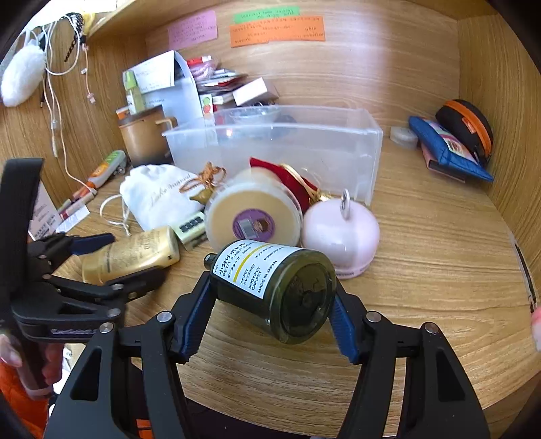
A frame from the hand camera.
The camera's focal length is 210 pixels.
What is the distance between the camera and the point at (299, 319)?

8.5 cm

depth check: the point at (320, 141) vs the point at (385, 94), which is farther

the point at (385, 94)

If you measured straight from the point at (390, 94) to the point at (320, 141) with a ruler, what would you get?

32.0 cm

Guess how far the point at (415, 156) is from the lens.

30.5 cm

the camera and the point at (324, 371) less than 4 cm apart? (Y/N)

N

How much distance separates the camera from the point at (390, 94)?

32.3 cm

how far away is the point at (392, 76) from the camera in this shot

29.4 cm

